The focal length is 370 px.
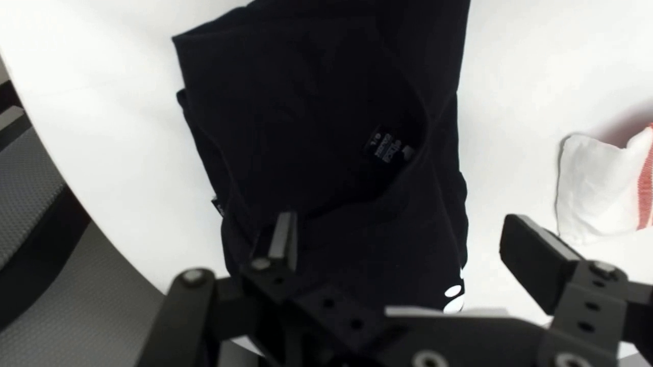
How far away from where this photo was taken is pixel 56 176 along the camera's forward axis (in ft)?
1.204

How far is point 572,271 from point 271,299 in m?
0.094

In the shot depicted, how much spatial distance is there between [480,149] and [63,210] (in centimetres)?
37.4

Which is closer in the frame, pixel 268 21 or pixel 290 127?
pixel 268 21

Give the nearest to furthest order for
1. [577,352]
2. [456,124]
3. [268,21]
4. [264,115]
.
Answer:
[577,352], [268,21], [264,115], [456,124]

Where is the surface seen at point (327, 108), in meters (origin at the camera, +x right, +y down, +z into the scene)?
(0.001, -0.044, 0.221)

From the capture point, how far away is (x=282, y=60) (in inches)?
7.82

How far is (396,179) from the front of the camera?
248 mm

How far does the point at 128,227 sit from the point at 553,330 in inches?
12.40

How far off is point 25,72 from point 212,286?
0.230 meters

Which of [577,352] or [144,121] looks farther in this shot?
[144,121]

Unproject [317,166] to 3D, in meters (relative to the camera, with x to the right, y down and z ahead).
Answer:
(-0.006, -0.011, 0.242)

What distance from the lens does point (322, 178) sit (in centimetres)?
24.8

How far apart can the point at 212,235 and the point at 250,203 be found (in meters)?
0.103

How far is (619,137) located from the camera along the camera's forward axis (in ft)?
1.065

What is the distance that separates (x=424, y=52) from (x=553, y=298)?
153mm

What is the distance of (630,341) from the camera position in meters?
0.117

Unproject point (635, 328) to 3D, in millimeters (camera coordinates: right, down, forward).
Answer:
(94, 44, 114)

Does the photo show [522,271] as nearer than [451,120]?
Yes

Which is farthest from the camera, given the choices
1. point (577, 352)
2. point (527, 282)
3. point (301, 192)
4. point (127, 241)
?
point (127, 241)

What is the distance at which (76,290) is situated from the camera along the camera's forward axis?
0.338 m

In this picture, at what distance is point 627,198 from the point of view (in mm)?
322

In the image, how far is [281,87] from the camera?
0.207 m
